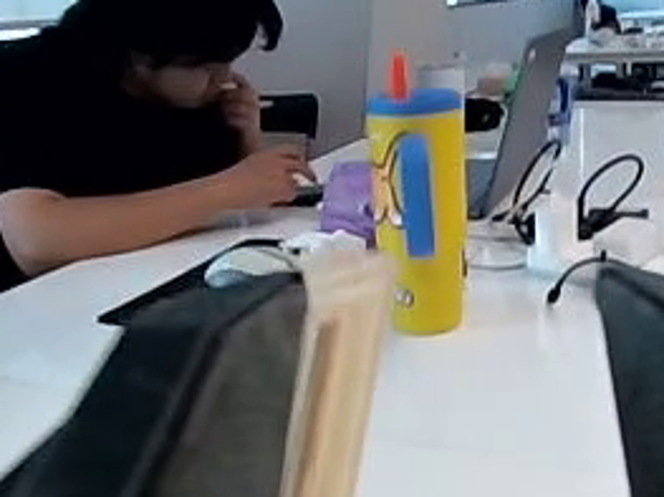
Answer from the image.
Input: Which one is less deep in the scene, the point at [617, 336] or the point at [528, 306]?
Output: the point at [617, 336]
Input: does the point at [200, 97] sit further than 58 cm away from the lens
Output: yes
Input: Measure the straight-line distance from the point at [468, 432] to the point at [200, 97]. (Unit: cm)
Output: around 79.4 cm
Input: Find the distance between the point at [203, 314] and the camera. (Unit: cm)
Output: around 7.8 cm
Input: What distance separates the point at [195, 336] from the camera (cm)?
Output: around 7.3 cm
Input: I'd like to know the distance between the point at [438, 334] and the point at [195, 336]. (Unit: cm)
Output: around 61.6 cm
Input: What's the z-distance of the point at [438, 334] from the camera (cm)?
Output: around 67.5 cm
